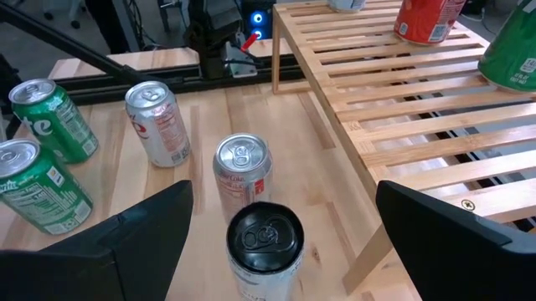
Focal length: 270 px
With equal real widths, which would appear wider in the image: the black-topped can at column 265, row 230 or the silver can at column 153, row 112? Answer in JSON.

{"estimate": "the black-topped can"}

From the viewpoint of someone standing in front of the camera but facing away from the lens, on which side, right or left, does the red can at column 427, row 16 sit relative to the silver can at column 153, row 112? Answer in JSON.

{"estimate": "right"}

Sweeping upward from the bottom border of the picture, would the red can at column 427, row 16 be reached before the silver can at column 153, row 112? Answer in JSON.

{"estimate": "no"}

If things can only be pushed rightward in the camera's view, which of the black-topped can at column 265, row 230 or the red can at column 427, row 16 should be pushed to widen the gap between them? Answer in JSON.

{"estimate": "the red can"}

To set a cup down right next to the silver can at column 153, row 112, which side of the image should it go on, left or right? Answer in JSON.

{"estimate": "left"}

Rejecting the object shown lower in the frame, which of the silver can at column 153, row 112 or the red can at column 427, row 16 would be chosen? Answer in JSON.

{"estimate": "the red can"}

